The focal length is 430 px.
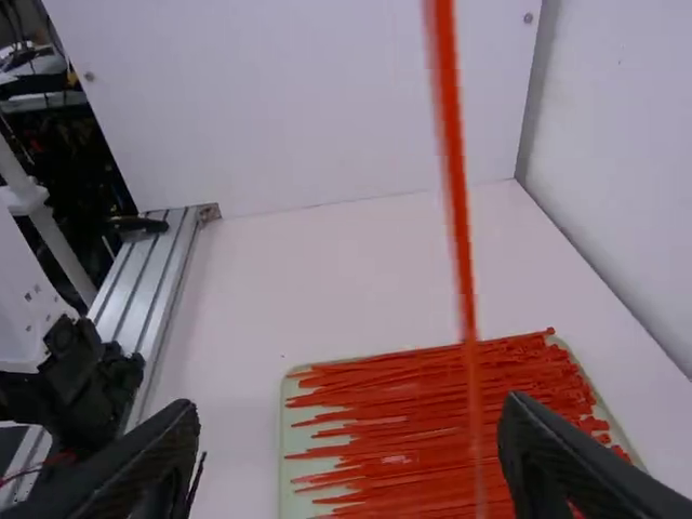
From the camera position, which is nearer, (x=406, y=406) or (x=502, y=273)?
(x=406, y=406)

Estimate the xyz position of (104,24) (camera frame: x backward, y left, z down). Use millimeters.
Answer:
(-634, 367, -363)

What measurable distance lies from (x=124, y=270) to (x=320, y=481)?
1.574 ft

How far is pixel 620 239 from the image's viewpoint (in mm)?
625

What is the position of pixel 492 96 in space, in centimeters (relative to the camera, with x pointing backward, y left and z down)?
(-77.8, -26.8, -30.9)

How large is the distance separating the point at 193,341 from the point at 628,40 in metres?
0.73

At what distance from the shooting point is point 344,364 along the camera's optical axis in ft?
1.82

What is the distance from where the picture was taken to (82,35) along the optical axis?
64.0 centimetres

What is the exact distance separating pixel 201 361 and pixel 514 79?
71.2cm

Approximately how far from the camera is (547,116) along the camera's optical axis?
773mm

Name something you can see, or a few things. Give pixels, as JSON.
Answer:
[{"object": "hanging cable tie", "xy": [452, 204]}]

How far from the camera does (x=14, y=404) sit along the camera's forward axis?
1.213ft

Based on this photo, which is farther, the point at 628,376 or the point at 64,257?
the point at 64,257

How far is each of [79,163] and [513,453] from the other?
1936 millimetres

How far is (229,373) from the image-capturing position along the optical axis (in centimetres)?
56.6

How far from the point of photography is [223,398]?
0.54m

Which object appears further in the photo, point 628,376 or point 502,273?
point 502,273

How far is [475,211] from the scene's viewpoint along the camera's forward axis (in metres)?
0.81
